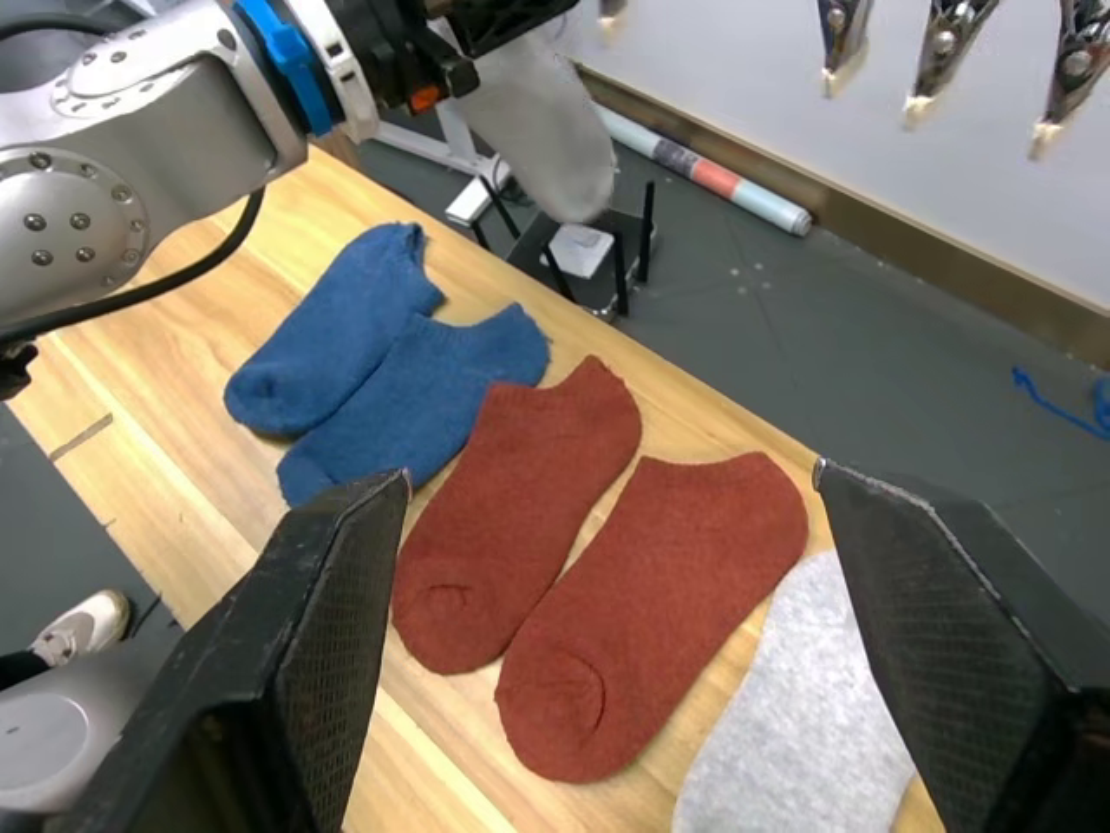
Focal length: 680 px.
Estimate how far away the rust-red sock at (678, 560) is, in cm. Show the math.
Real size ≈ 20.0 cm
Edges: (519, 757), (764, 455)
Size in pixels = √((764 - 519)² + (757 - 455)²) = 389 px
Distance from the camera = focal length × real size / size in pixels = 680 × 20.0 / 389 = 35.0 cm
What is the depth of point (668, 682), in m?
0.327
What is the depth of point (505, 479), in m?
0.389
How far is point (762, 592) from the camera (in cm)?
34.3
